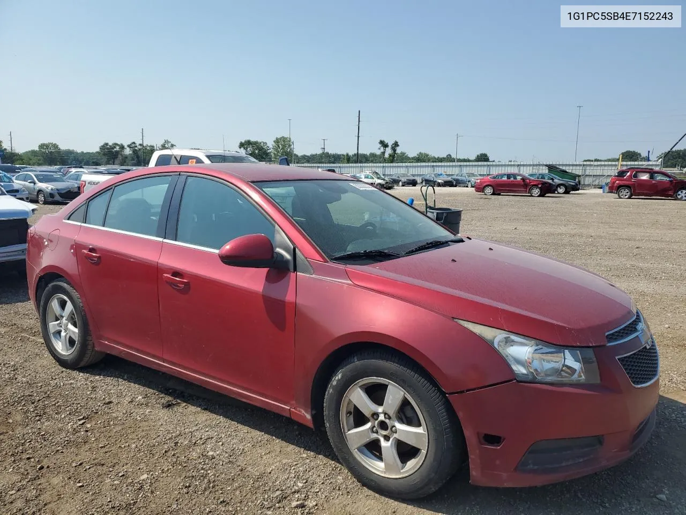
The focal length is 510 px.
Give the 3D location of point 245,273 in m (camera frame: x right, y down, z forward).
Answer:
(-0.57, 0.09, 2.99)

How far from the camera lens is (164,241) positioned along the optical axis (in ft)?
11.3

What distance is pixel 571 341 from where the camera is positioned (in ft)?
7.52

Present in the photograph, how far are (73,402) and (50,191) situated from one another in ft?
73.9

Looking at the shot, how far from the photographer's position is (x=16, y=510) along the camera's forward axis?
8.27ft

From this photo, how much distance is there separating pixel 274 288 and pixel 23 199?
932 inches

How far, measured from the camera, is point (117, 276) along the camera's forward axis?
142 inches

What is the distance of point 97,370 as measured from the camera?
13.8 ft

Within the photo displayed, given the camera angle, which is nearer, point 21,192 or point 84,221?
point 84,221

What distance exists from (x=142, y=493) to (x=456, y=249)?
7.58 feet

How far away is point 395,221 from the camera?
12.1ft

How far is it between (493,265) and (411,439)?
1.18 meters

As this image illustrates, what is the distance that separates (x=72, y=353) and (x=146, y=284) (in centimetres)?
128

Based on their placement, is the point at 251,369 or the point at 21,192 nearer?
the point at 251,369

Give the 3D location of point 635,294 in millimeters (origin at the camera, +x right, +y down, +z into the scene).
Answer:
(3676, 467, 6438)

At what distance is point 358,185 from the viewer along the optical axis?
403 cm

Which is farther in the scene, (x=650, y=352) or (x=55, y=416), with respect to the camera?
(x=55, y=416)

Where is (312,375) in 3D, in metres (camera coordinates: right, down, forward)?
(-0.16, 0.63, 2.73)

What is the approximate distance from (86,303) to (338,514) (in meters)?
2.54

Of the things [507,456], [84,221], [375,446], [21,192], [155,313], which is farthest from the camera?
[21,192]

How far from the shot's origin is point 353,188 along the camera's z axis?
12.9 feet

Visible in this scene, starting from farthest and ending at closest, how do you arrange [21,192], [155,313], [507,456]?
[21,192]
[155,313]
[507,456]

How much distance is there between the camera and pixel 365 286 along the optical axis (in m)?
2.59
